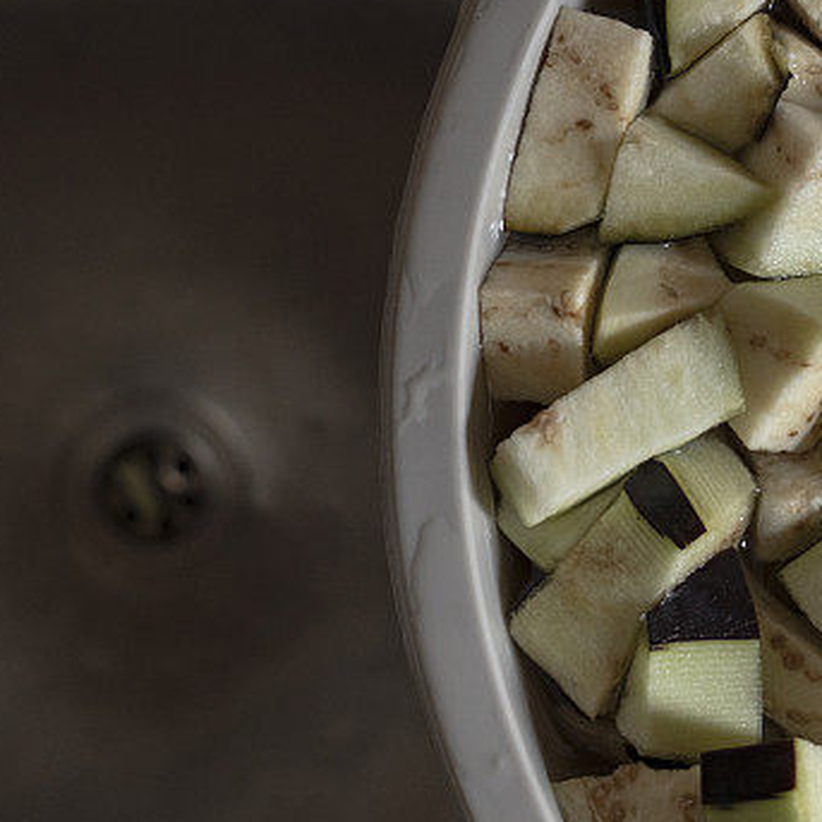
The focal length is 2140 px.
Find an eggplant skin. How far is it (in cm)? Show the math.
Location: (705, 607)
Edges: (645, 636), (748, 585)
Span in the image = √((748 − 645)² + (636 − 585)²) = 115 px
True span ≈ 1.7 cm
Depth = focal length × true span / span in the image = 2140 × 1.7 / 115 = 31.6 cm
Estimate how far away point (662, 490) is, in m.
0.314
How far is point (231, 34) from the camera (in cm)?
45.8
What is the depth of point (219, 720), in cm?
42.7
